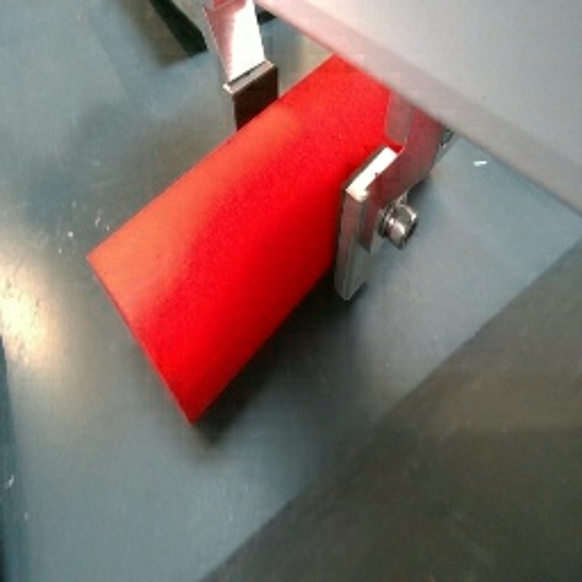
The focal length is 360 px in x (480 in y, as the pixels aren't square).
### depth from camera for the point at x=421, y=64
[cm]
6.6 centimeters.

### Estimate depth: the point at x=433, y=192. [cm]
16.9 centimeters.

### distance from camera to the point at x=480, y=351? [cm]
11.8 centimeters.

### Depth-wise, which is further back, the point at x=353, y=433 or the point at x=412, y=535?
The point at x=353, y=433.

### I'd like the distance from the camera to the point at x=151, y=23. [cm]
24.9 centimeters.

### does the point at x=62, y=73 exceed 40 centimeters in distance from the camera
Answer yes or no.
No.

